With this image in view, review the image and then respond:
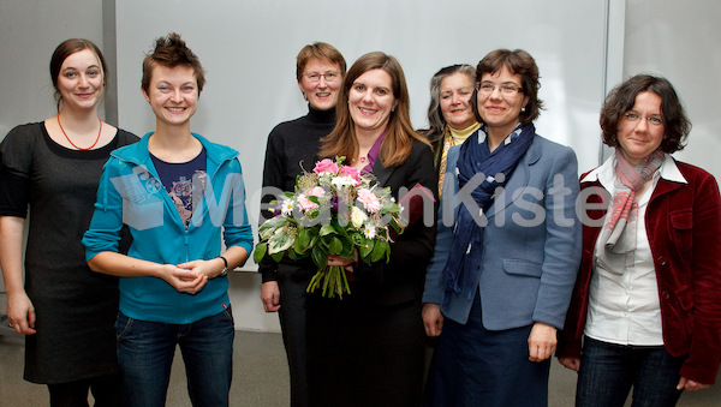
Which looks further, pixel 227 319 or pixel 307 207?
pixel 227 319

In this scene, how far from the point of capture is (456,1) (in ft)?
11.8

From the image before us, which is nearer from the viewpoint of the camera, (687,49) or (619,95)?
(619,95)

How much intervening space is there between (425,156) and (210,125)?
2520 millimetres

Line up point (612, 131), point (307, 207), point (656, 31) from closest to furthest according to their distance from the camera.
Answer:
point (307, 207) → point (612, 131) → point (656, 31)

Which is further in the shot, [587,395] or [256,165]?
[256,165]

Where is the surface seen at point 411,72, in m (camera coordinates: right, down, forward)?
(0.36, -0.93, 3.69)

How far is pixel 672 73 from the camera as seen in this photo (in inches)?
140

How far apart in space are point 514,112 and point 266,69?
2463 millimetres

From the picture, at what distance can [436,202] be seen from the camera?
6.47 ft

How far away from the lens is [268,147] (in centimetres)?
232

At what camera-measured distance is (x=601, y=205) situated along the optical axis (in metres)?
1.92

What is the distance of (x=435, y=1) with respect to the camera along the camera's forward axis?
11.9 ft

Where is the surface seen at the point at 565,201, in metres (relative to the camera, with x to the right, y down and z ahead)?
(0.71, -0.01, 1.81)

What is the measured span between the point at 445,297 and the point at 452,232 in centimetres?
25

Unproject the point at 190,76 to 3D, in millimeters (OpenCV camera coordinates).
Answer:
(-625, -468, 1916)

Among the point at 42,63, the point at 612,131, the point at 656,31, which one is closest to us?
the point at 612,131

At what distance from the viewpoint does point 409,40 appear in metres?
3.67

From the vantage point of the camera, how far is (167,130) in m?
1.90

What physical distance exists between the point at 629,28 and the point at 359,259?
114 inches

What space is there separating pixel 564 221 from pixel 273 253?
1002 millimetres

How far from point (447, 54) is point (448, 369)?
7.73 ft

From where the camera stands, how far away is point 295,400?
209 cm
